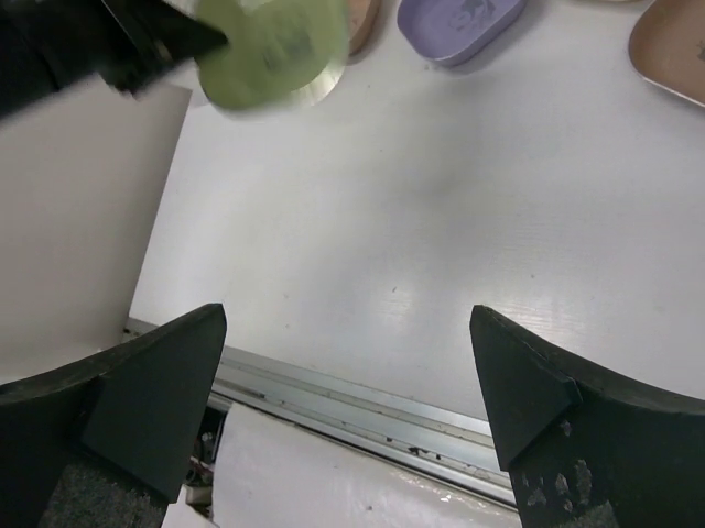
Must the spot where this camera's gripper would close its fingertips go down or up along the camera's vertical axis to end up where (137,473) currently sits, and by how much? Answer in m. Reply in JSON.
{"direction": "down", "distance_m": 0.027}

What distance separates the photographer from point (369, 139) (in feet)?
1.79

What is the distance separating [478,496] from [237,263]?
440 millimetres

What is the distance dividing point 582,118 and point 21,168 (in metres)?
0.82

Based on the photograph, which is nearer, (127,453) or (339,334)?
(127,453)

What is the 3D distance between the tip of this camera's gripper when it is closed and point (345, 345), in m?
0.35

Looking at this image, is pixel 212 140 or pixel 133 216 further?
pixel 133 216

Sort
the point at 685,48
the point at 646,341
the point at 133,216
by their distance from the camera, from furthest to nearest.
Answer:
the point at 133,216
the point at 685,48
the point at 646,341

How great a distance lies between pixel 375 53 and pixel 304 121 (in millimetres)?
136

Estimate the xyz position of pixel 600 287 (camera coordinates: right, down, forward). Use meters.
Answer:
(0.199, 0.022, 0.359)

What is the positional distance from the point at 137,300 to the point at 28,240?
194 mm

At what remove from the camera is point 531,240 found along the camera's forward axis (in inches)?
15.78

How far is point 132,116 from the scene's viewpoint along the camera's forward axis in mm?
827

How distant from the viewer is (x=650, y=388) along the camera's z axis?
0.08 metres

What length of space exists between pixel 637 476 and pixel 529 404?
0.04m

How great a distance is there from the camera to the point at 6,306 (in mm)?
691

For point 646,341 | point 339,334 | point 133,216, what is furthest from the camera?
point 133,216

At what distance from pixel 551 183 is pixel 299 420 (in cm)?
38.0

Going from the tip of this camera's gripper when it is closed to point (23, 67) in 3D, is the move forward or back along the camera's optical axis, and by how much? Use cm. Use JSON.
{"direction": "forward", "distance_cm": 10.6}

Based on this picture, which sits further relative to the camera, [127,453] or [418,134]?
[418,134]

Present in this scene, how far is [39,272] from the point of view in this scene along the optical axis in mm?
722

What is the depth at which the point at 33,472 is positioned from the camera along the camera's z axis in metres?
0.06

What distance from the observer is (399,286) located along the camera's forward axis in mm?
471

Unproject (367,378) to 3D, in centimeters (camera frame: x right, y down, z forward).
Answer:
(0.5, 12.8, 46.7)

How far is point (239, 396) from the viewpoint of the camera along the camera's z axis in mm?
577

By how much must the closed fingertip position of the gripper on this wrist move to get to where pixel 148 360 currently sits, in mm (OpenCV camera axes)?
(-43, 4, -52)

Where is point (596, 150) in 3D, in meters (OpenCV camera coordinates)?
(0.211, -0.100, 0.386)
